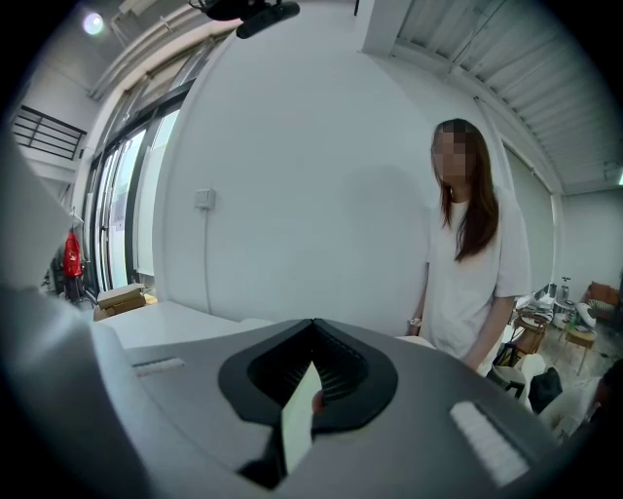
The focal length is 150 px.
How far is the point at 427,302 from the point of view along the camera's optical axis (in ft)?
1.607

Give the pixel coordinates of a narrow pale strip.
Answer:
(297, 424)

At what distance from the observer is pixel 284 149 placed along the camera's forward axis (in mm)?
547

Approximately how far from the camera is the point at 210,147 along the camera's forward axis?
1.804 feet

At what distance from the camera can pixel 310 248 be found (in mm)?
561

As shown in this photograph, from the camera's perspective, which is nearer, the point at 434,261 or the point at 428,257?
the point at 434,261

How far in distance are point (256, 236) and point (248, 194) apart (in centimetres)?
17.9

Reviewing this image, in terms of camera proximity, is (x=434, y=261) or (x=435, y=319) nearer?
(x=435, y=319)

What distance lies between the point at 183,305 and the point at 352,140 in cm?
112.5

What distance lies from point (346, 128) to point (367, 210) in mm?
386

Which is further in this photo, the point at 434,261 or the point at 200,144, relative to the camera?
the point at 200,144

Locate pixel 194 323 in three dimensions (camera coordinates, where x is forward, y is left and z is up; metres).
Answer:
(0.458, 0.481, -0.308)

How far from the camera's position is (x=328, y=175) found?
55.0 cm

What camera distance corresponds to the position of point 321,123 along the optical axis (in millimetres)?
538

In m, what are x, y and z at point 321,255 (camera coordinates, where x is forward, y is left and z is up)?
(0.560, -0.032, -0.034)

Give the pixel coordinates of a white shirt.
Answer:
(467, 264)

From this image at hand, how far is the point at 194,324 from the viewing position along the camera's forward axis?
1.481 feet

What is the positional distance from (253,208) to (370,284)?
564 millimetres

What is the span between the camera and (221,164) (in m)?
0.555
